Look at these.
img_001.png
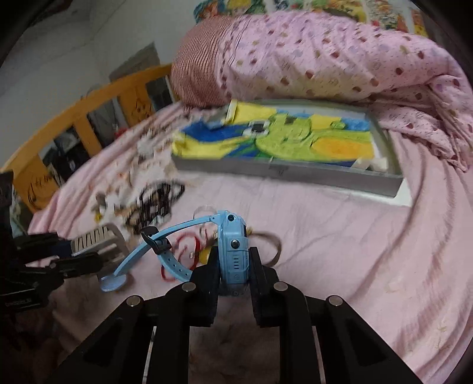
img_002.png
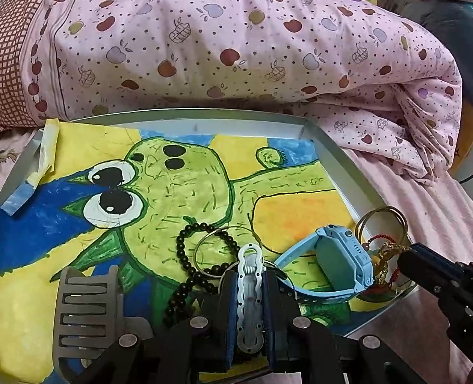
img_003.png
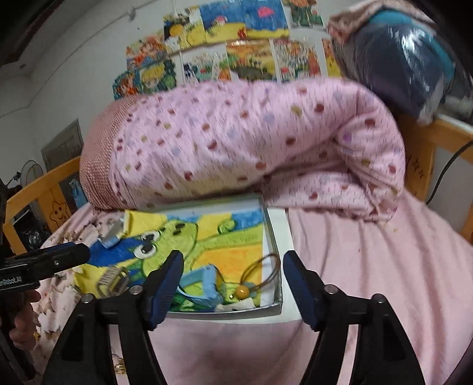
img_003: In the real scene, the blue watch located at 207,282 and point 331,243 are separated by 198 millimetres, point to point.
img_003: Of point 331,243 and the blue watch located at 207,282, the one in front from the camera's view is the blue watch located at 207,282.
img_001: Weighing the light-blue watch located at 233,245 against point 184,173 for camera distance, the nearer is the light-blue watch located at 233,245.
